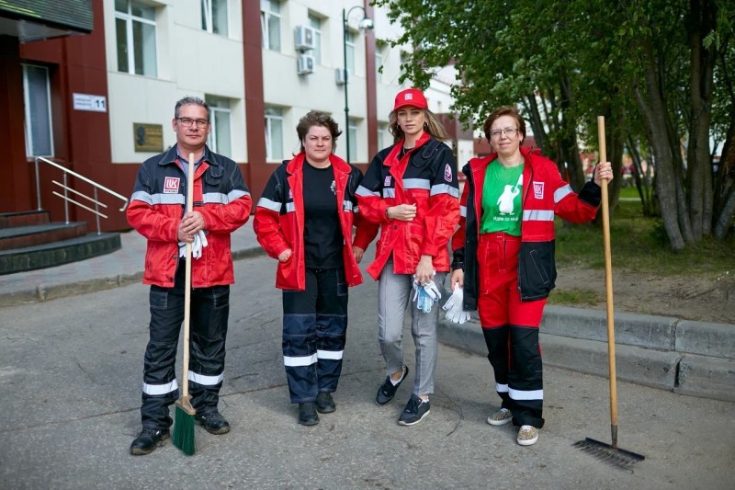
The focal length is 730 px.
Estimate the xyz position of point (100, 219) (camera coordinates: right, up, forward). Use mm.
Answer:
(-5775, 557, 15688)

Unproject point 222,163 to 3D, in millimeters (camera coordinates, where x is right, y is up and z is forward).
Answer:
(-892, 504, 4469)

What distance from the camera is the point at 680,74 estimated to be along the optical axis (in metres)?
11.8

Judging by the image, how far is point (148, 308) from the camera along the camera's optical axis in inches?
330

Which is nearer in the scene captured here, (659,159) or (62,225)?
(659,159)

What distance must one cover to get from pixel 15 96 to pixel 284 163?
34.9ft

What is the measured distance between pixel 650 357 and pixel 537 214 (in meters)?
1.71

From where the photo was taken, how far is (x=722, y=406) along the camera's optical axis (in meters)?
4.64

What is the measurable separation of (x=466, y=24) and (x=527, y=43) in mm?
2319

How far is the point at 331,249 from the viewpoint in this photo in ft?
15.3

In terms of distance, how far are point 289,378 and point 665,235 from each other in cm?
694

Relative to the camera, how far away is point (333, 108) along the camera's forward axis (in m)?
25.3

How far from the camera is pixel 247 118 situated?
20531 mm

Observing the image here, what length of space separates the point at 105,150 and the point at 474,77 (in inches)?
333

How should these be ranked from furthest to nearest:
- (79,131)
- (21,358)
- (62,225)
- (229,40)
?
1. (229,40)
2. (79,131)
3. (62,225)
4. (21,358)

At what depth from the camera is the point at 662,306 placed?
6184mm

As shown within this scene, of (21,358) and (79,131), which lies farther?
(79,131)

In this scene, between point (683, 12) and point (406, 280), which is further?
point (683, 12)

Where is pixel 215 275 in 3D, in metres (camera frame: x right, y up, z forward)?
(-0.90, -0.18, 4.31)

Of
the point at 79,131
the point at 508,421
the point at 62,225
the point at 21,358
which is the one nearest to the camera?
the point at 508,421

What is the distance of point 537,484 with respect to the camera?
11.9 ft

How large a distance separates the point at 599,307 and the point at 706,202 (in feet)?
11.5

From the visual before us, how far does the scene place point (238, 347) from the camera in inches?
255
